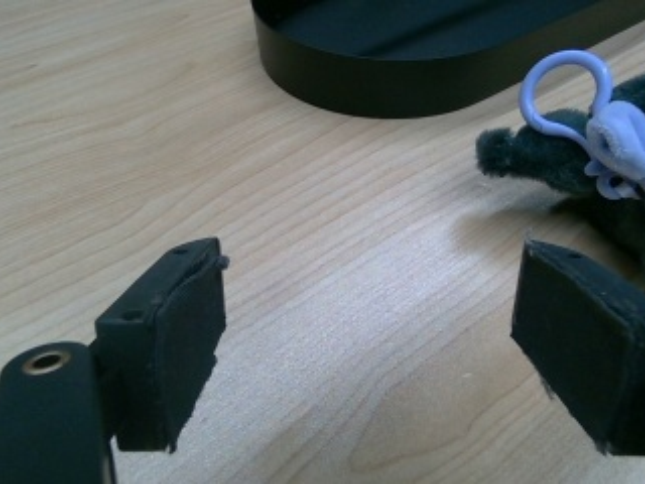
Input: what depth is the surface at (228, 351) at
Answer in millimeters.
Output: 141 millimeters.
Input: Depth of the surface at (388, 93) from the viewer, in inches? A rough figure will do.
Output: Roughly 8 inches from the viewpoint.
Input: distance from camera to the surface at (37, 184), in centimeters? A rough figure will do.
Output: Maybe 19 centimeters.
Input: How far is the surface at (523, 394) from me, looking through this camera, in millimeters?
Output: That's 128 millimeters.
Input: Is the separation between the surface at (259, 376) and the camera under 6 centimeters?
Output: no
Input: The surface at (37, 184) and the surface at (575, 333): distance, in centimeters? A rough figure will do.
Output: Looks like 21 centimeters.
